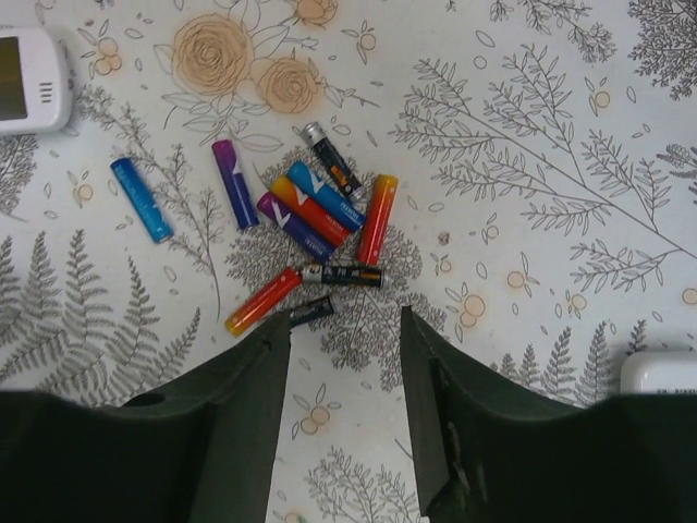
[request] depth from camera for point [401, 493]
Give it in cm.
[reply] Approximately 22.0 cm
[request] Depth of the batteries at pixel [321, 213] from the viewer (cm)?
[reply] Approximately 20.3 cm
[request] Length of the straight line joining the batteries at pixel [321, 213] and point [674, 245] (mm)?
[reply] Approximately 175 mm
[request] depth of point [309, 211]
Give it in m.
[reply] Approximately 0.202 m
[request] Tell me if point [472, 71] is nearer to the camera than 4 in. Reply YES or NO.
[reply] NO
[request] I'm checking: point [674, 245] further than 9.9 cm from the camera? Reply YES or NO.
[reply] YES
